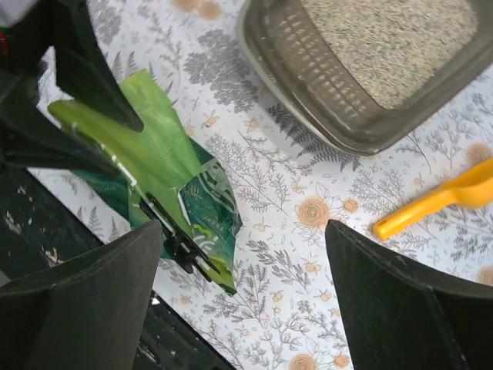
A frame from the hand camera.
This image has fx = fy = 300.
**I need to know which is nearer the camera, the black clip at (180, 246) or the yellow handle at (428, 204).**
the black clip

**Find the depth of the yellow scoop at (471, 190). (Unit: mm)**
~390 millimeters

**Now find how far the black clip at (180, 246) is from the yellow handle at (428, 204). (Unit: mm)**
~343 millimeters

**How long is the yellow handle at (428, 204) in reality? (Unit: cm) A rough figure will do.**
~12 centimeters

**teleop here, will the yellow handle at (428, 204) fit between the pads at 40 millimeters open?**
yes

